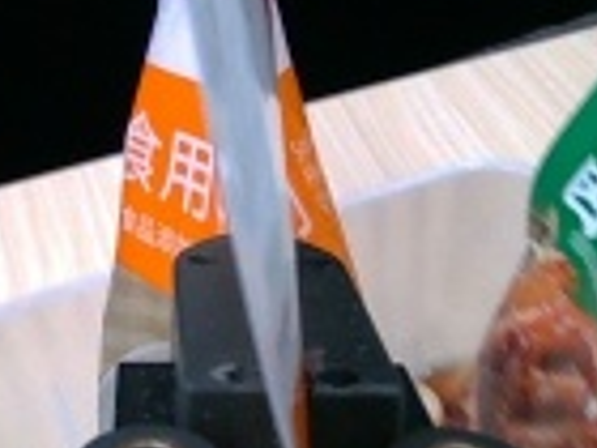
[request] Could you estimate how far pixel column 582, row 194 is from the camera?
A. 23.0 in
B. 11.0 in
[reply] B
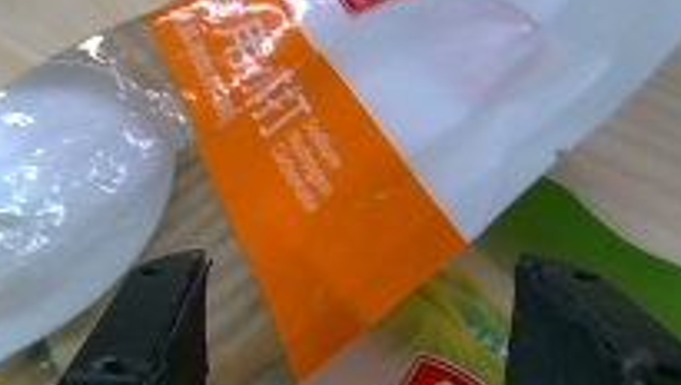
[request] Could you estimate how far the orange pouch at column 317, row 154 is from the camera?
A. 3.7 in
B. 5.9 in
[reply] B
